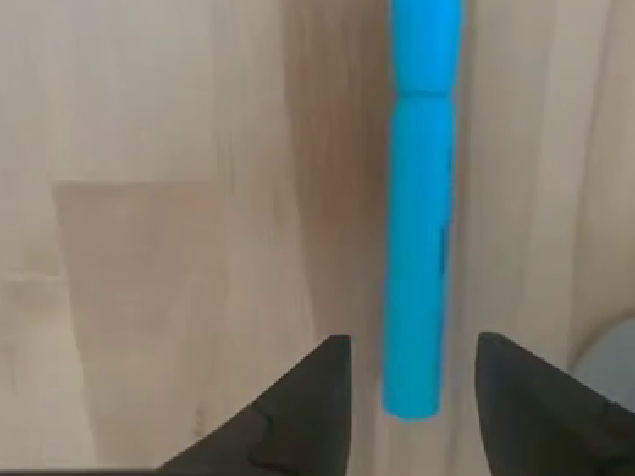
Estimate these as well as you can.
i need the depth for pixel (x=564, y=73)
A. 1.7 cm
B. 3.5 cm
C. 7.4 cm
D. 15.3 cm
D
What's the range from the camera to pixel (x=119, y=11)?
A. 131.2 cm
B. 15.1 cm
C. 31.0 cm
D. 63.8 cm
B
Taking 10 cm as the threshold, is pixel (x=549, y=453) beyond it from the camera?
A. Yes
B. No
B
